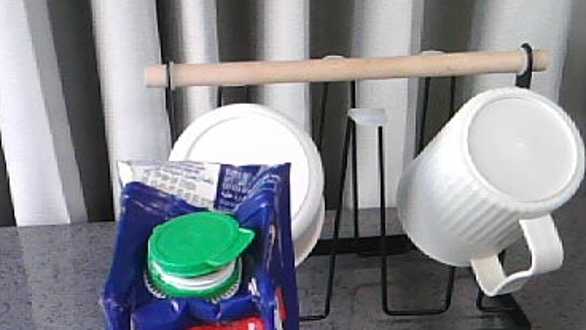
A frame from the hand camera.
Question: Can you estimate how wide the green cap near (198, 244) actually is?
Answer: 0.030 meters

